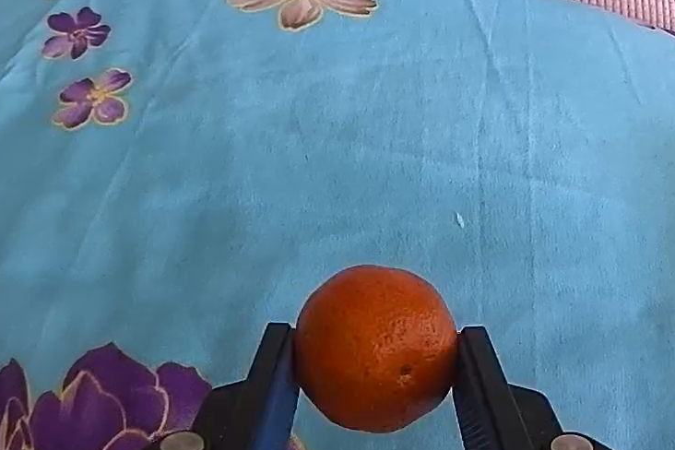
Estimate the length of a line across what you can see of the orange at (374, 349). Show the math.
Real size ≈ 3.3 cm
Edge pixels: (364, 431), (385, 267)
Size in the image = √((385 - 364)² + (431 - 267)²) = 165 px
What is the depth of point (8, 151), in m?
0.23
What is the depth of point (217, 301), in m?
0.19
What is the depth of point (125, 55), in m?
0.28
